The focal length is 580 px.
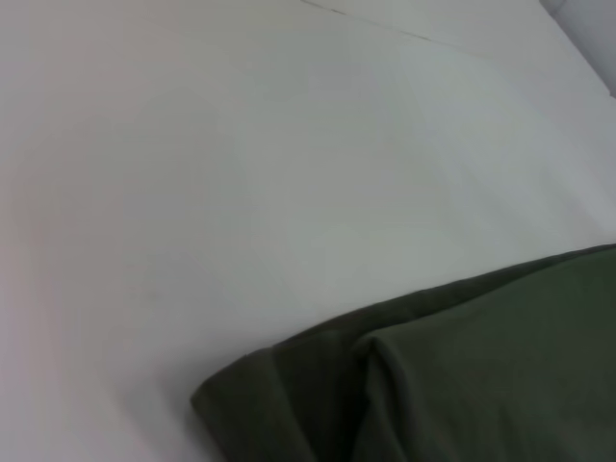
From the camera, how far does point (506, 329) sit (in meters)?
0.319

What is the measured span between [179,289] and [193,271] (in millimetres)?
12

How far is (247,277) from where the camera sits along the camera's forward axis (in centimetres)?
25.4

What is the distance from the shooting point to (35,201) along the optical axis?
217 mm

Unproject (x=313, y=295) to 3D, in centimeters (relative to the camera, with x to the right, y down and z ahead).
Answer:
(0.5, 2.8, 26.9)

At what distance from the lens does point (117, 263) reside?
22.2 centimetres

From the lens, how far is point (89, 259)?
21.6 cm

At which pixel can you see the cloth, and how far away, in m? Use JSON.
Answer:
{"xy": [318, 386], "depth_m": 0.228}

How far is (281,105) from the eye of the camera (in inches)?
13.74

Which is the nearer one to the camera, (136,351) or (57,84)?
(136,351)

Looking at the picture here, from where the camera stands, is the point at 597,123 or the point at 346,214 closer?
the point at 346,214

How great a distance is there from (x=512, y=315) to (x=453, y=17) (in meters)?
0.425

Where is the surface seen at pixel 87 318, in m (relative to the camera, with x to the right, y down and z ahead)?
(-0.073, 0.028, 0.202)

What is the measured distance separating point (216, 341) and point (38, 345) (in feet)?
0.208

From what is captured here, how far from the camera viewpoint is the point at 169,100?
0.294m

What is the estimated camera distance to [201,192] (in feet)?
0.879

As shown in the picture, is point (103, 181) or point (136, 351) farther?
point (103, 181)

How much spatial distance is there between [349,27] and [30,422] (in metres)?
0.391
